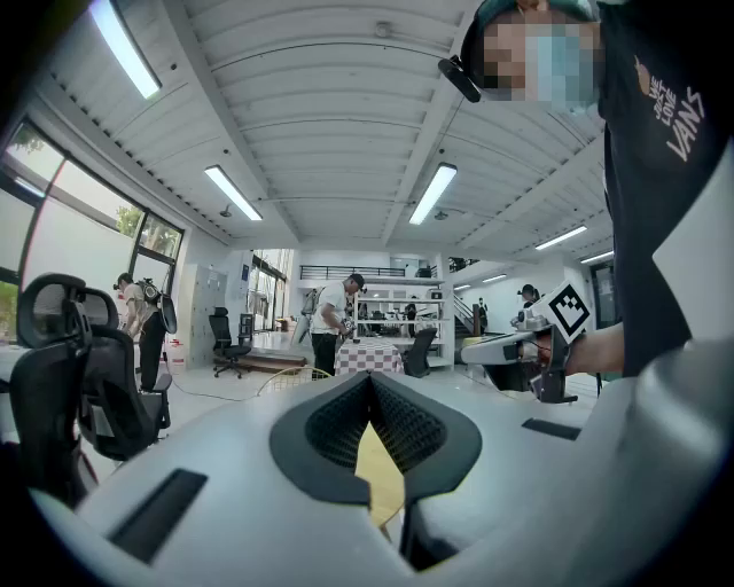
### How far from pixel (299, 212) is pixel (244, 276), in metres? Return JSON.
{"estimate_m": 2.747}

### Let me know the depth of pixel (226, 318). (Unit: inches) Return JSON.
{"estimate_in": 104.2}

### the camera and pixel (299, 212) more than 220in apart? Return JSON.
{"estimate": false}

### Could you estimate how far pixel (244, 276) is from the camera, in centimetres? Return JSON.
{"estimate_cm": 425.7}

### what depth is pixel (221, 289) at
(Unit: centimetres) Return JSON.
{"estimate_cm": 298.4}

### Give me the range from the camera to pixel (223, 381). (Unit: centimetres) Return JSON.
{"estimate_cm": 201.9}

